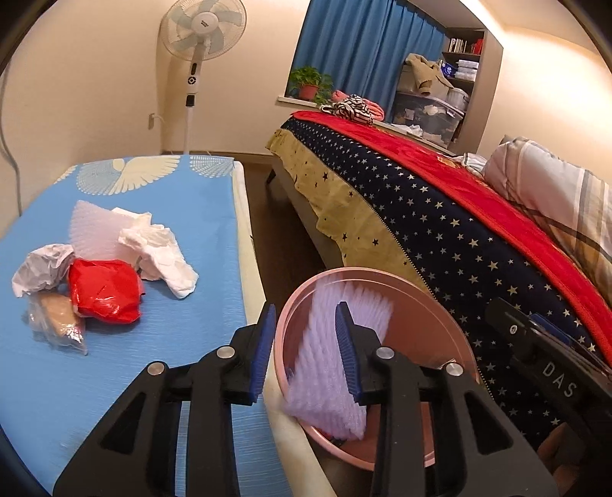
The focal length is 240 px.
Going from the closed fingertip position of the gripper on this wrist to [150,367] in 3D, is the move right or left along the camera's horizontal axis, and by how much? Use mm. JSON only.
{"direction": "left", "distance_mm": 54}

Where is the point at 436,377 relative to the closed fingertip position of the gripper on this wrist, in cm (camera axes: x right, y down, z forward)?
(4.6, 1.1, -6.5)

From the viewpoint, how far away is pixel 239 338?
8.7cm

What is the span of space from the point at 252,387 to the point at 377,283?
0.881 ft

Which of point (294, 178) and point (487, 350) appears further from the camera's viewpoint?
point (294, 178)

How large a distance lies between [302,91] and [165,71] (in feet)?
3.34

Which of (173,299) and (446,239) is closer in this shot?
(173,299)

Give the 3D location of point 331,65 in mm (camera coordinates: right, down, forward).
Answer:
(235, -1714, 1697)

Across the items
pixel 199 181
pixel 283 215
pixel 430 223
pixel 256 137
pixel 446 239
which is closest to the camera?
pixel 446 239

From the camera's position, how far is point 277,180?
135.6 cm

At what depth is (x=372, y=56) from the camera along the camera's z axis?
1.66m

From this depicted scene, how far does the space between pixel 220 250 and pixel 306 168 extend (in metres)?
0.54

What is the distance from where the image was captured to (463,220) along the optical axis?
25.9cm

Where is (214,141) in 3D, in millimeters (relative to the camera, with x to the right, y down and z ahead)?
(-588, -700, 1324)

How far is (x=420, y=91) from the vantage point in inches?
64.86

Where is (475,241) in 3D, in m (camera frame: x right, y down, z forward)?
(0.211, -0.011, 0.239)

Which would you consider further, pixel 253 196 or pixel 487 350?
pixel 253 196

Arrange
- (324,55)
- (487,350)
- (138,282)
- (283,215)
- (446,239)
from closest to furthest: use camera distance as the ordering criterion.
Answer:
(138,282) < (487,350) < (446,239) < (283,215) < (324,55)

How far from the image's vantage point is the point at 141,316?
0.533 feet

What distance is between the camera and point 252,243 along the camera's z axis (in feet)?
0.89

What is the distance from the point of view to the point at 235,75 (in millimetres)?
1099

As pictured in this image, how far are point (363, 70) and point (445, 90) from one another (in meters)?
0.91

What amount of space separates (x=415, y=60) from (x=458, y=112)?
670 mm

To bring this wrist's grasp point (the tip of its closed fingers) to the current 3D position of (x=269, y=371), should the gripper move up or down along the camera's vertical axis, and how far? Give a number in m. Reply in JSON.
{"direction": "down", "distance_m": 0.056}

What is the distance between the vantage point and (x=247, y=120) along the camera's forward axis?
1320 mm

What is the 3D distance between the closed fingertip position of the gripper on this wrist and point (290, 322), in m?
0.10

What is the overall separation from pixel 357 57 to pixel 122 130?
2099 millimetres
